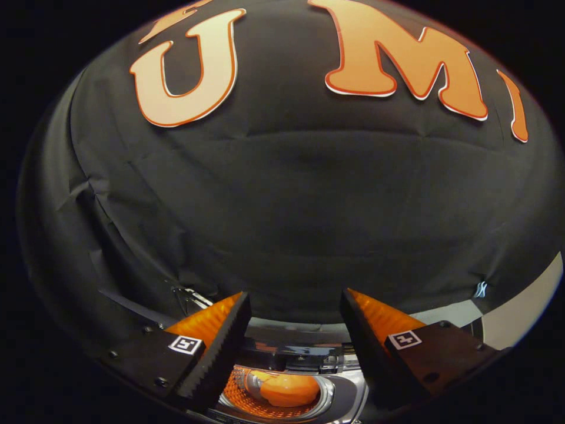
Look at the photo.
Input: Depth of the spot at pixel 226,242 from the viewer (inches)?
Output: About 21.0 inches.
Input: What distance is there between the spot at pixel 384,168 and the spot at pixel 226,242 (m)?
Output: About 0.465 meters.
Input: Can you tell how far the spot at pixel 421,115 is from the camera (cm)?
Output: About 23.9 centimeters.
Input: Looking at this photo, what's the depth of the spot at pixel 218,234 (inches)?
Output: About 20.5 inches.
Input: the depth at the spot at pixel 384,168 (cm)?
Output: About 32.9 centimeters.
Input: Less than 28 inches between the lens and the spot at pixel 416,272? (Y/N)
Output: Y.
